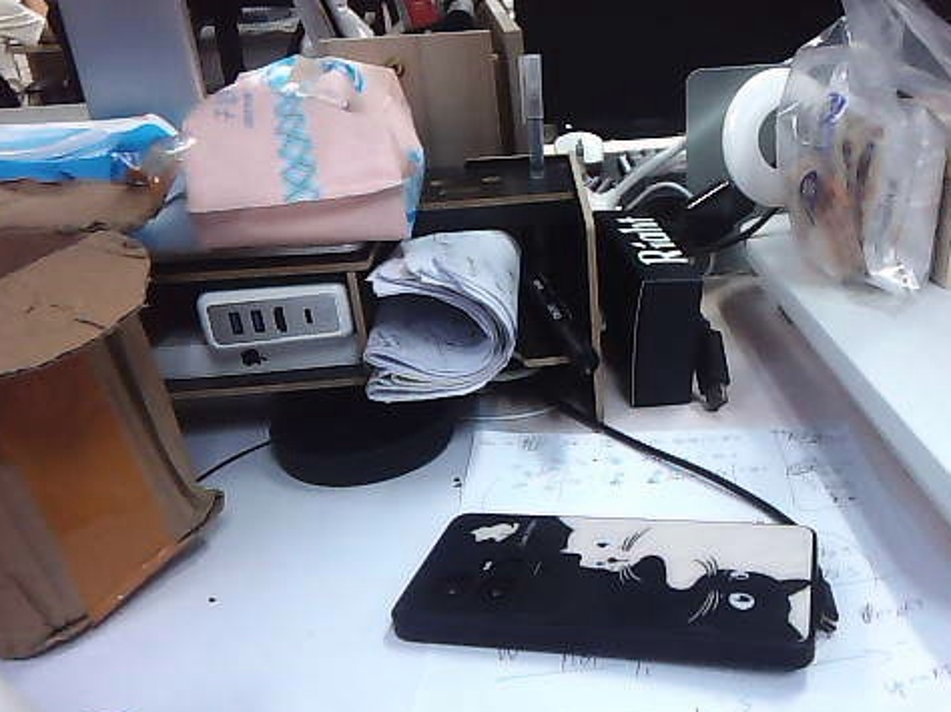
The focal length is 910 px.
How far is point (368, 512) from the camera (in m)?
0.456
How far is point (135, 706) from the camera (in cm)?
34.2
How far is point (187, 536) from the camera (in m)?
0.421
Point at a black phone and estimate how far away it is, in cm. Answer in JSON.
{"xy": [612, 590], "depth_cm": 37.0}
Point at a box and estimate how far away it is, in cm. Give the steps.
Position in the image: (59, 442)
Opposite edges: (85, 237), (85, 630)
Span in the image = 630 - 237 = 393 px
True span ≈ 16.0 cm
Distance from the camera = focal length * true span / span in the image = 910 * 16.0 / 393 = 37.0 cm
